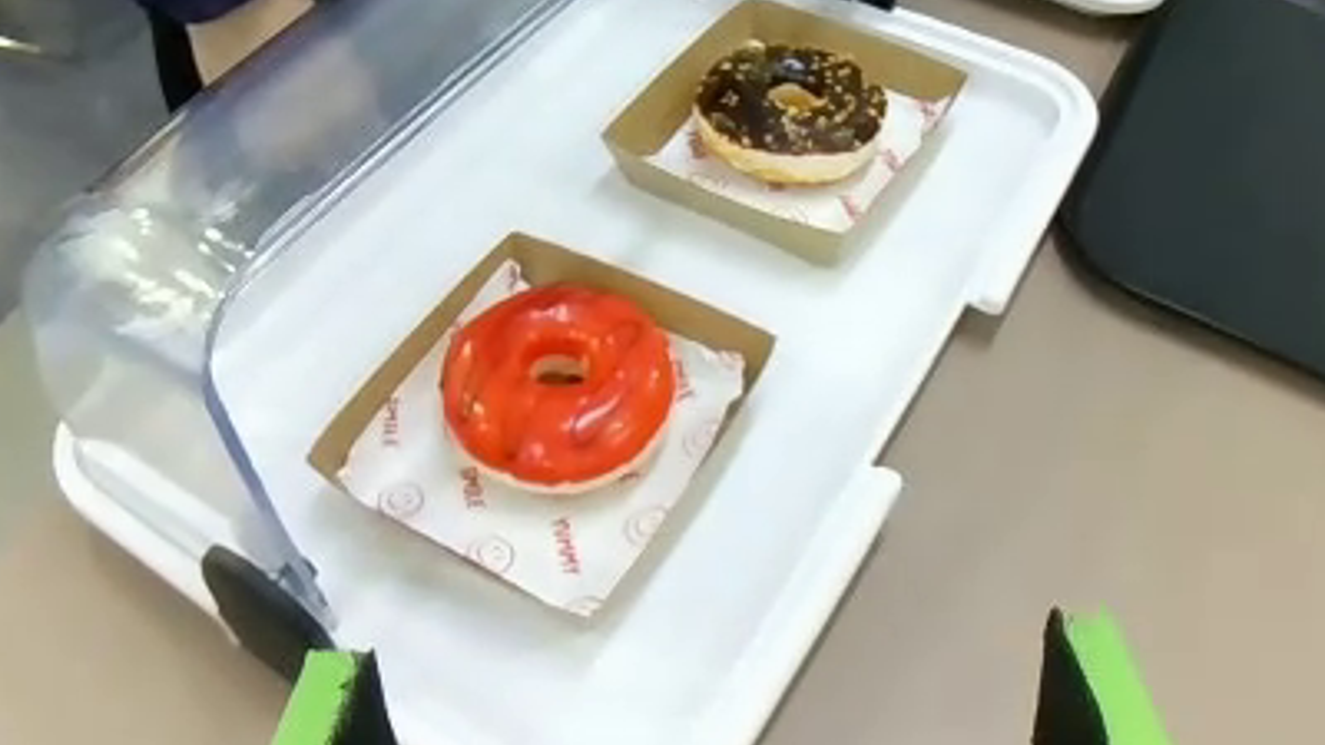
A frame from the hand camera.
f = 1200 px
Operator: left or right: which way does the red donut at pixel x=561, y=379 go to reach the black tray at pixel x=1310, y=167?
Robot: Right.
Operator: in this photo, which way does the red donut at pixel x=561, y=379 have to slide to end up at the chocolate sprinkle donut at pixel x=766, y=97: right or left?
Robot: Right.
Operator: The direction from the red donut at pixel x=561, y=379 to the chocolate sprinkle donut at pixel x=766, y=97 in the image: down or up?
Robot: Up.
